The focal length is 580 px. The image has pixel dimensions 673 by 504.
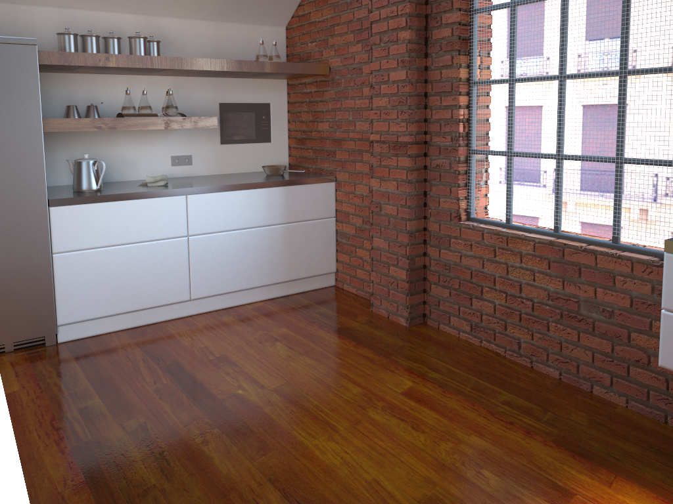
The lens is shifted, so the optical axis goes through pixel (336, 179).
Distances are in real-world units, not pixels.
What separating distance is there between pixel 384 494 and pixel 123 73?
3.21 meters

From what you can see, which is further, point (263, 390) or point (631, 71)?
point (263, 390)

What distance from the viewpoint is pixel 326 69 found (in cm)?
436

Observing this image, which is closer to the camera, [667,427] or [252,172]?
[667,427]

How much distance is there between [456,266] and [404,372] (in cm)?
74

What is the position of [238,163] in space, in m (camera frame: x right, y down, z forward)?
(-0.80, -0.13, 4.73)

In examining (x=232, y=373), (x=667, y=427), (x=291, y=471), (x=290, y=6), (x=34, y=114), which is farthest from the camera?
(x=290, y=6)

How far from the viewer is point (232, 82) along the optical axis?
4642 mm

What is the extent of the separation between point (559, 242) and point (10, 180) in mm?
2925

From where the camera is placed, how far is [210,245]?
12.8 ft

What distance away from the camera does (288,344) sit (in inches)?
133

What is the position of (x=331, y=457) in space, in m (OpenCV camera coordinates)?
(-0.02, 1.08, 2.25)

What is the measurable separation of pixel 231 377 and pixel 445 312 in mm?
1360

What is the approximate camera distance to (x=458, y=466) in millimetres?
2186

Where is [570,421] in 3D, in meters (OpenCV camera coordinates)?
(1.01, 1.05, 2.49)

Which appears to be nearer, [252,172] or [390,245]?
[390,245]

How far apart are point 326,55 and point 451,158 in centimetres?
149

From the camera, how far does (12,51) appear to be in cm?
314

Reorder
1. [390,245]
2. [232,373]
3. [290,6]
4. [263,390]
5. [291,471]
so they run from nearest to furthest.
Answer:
[291,471]
[263,390]
[232,373]
[390,245]
[290,6]

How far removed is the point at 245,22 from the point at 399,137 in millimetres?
1857

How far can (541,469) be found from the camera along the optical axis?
216cm

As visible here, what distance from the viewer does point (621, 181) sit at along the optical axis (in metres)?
2.65

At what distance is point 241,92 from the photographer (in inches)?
185
